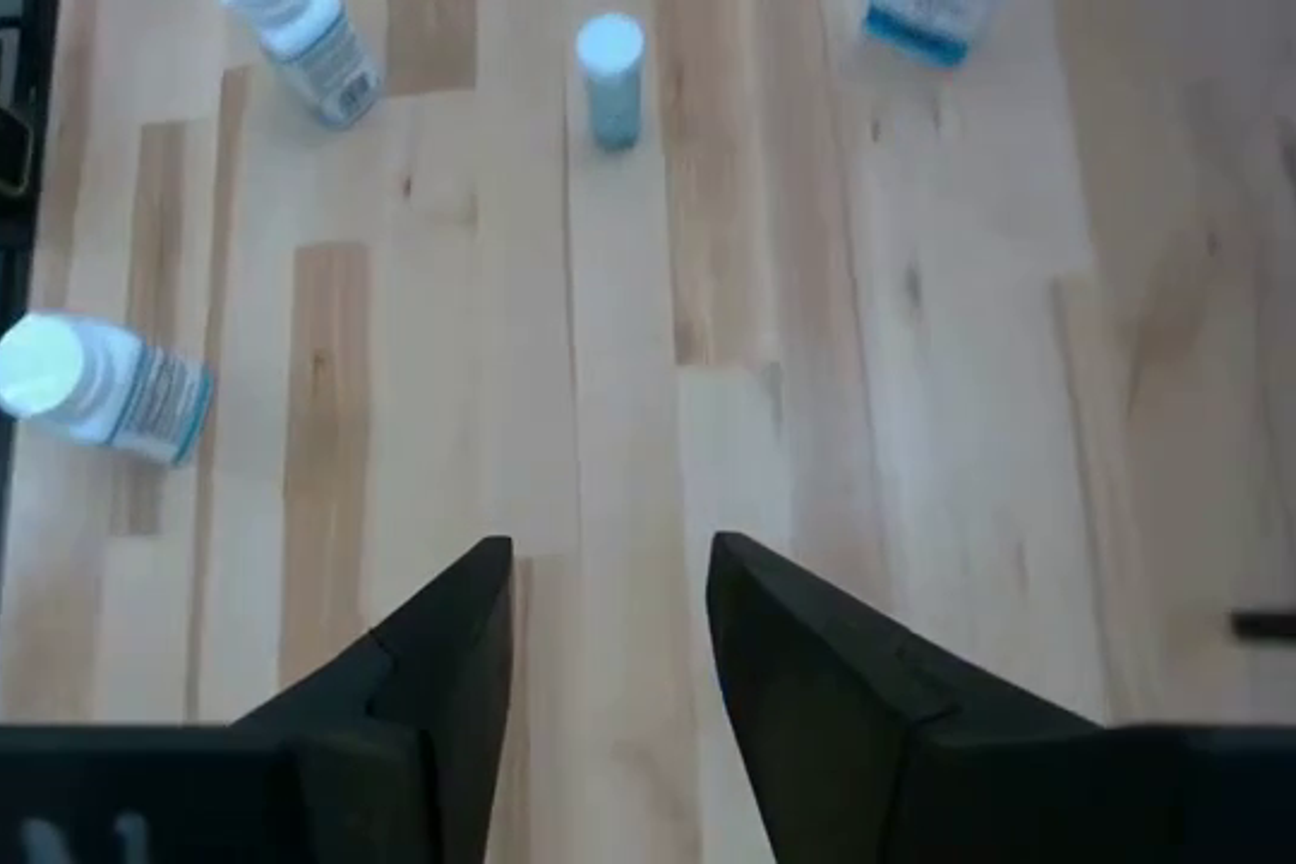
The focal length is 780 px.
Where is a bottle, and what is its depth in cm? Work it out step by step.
Pixel: (80, 380)
Edges: (80, 441), (118, 327)
Apparent span = √((118 - 80)² + (441 - 327)²) = 120 px
Physical span ≈ 4.7 cm
Distance = focal length · physical span / apparent span = 780 · 4.7 / 120 = 30.6 cm
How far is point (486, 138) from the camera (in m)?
0.372
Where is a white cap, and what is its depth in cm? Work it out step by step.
Pixel: (603, 46)
Edges: (577, 53), (642, 37)
Apparent span = √((642 - 577)² + (53 - 37)²) = 67 px
Physical span ≈ 2.6 cm
Distance = focal length · physical span / apparent span = 780 · 2.6 / 67 = 30.3 cm
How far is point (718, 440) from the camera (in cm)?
32.9
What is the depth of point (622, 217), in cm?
35.4
